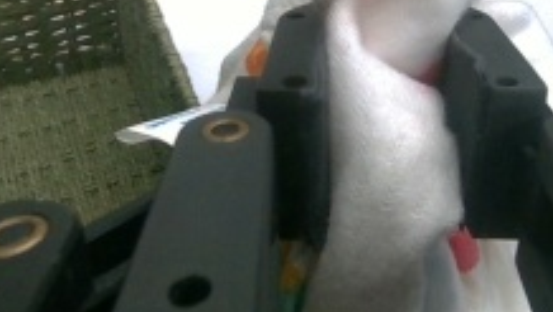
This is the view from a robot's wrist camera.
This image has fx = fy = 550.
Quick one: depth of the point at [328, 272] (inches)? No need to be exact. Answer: Around 4 in.
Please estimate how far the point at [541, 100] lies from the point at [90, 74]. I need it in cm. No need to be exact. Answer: Around 34 cm.
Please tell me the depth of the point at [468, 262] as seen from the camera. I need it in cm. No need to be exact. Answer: Around 10 cm.
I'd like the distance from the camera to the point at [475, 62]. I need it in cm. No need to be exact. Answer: Around 9 cm.
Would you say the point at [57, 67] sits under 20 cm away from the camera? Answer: Nope.
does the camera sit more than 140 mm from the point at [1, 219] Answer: Nope.
